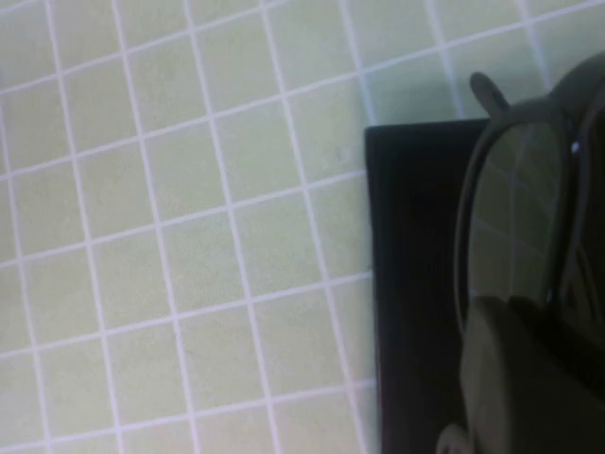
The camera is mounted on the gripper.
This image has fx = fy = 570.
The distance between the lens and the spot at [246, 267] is 27 centimetres.
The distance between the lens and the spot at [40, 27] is 31 centimetres.
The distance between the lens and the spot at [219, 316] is 27 centimetres.
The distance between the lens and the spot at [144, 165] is 29 centimetres.
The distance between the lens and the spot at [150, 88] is 29 centimetres.
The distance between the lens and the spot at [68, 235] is 29 centimetres.
